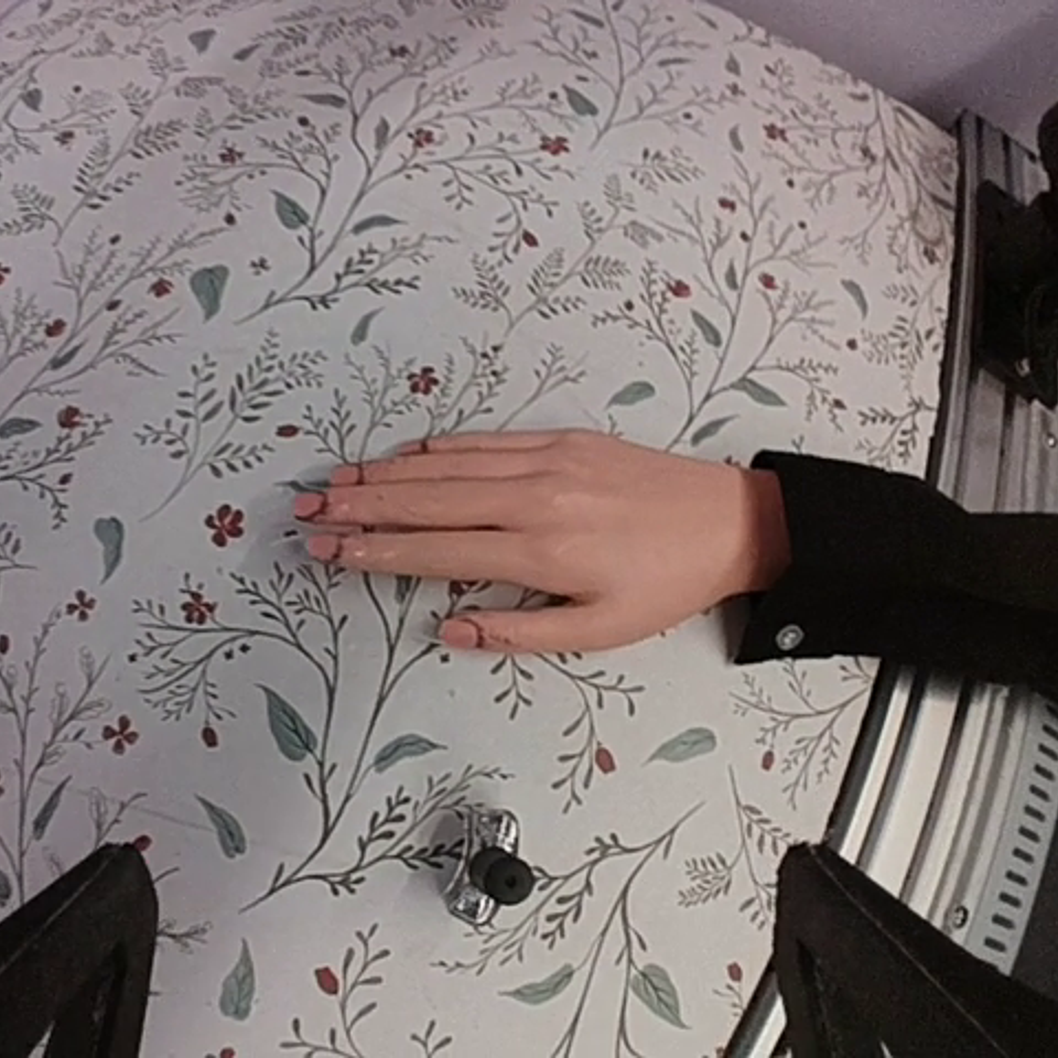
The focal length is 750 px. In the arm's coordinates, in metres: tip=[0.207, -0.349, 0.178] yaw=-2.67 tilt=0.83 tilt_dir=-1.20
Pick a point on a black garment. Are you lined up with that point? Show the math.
Black garment: pixel (1052, 605)
Going straight down, the gripper lands at: (412, 837)
Error right in the image ~ 0.266 m
Error up in the image ~ 0.071 m
Image right, in the arm's axes = (cos(yaw), sin(yaw)) = (cos(-2.67), sin(-2.67)) = (-0.891, -0.454)
Image up, in the arm's axes = (-sin(yaw), cos(yaw)) = (0.454, -0.891)
Move = error right * image right + error up * image up = 0.266 * (-0.891, -0.454) + 0.071 * (0.454, -0.891) = (-0.205, -0.184) m
New position = tip + move = (0.207, -0.349) + (-0.205, -0.184) = (0.002, -0.533) m
Length of the move = sqrt((-0.205)**2 + (-0.184)**2) = 0.275 m
Lined up (within 0.02 m)? 0.275 >= 0.02, so no
